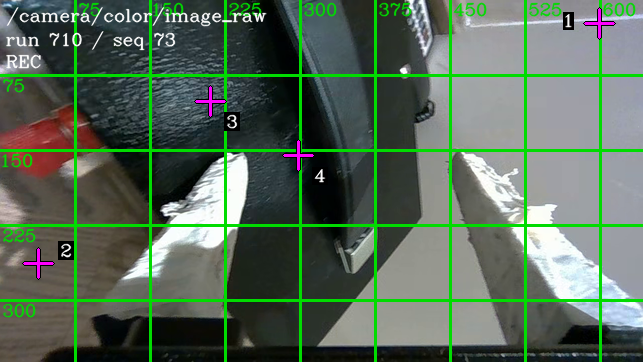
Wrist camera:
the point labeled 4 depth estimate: 15.9cm
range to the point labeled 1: 38.4cm
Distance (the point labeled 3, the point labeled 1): 48.3cm
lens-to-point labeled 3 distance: 12.5cm
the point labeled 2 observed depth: 21.7cm
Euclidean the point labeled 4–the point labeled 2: 20.2cm
